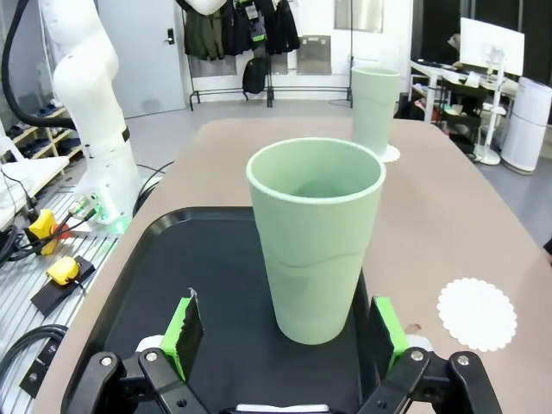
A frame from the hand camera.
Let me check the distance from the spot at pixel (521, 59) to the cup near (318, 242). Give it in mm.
3168 mm

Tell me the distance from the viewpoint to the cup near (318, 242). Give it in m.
0.174 m

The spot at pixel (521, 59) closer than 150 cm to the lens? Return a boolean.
false

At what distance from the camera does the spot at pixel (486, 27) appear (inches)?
74.6 in

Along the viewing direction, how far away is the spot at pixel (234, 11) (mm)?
2994 mm

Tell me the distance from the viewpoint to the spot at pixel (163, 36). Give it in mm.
3267 mm

